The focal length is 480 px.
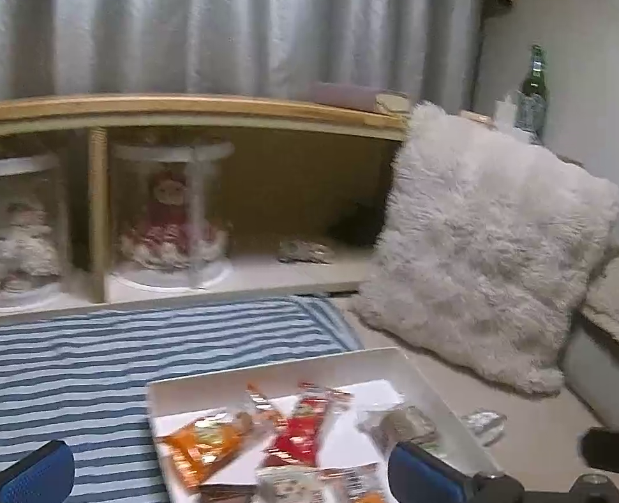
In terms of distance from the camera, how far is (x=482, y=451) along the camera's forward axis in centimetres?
45.9

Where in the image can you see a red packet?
(299, 431)

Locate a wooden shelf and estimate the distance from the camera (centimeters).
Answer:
(104,111), 53.8 centimeters

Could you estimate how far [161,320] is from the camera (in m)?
0.636

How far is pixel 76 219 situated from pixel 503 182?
63.0 cm

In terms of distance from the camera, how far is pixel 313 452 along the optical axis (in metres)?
0.454

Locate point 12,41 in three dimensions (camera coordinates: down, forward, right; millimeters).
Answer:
(-417, 693, -516)

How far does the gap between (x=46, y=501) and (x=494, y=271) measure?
25.49 inches

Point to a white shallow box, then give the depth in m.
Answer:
[383, 373], 0.607 m

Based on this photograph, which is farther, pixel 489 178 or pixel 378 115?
pixel 378 115

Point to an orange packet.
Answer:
(201,443)

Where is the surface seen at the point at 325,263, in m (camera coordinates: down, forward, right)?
(0.022, 0.888, 0.030)

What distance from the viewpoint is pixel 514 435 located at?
58.1cm

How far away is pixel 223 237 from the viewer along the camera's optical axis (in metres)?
0.766

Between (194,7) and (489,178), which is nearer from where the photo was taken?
(489,178)

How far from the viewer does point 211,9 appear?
85.5 centimetres

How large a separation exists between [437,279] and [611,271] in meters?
0.311

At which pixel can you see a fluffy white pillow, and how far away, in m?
[487, 251], 0.646 m

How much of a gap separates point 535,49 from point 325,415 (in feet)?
3.473

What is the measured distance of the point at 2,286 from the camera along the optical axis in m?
0.576

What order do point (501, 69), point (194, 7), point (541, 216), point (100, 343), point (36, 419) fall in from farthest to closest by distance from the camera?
point (501, 69) → point (194, 7) → point (541, 216) → point (100, 343) → point (36, 419)

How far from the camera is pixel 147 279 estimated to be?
69.9 centimetres
